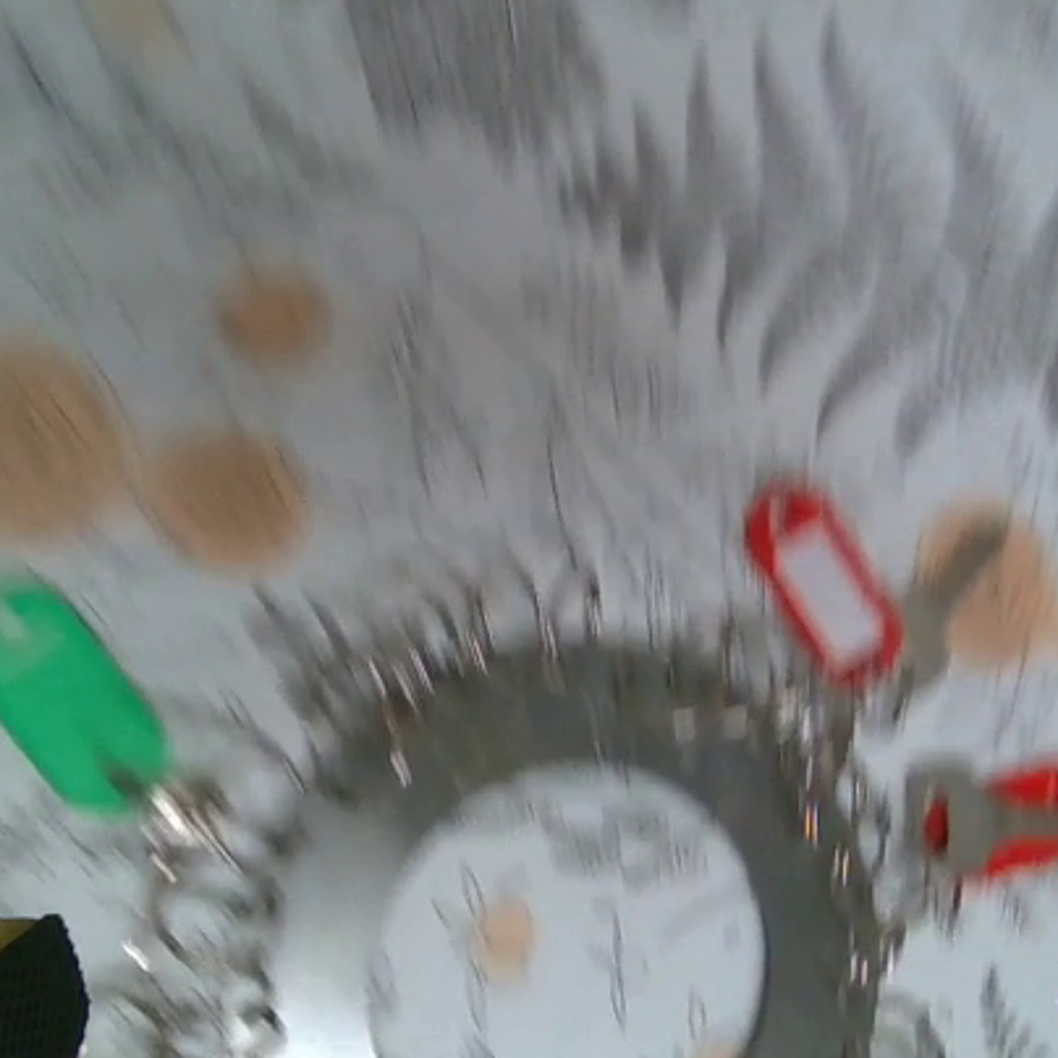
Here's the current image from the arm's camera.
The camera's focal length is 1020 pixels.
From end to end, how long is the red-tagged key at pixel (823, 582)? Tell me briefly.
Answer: 5.2 cm or so.
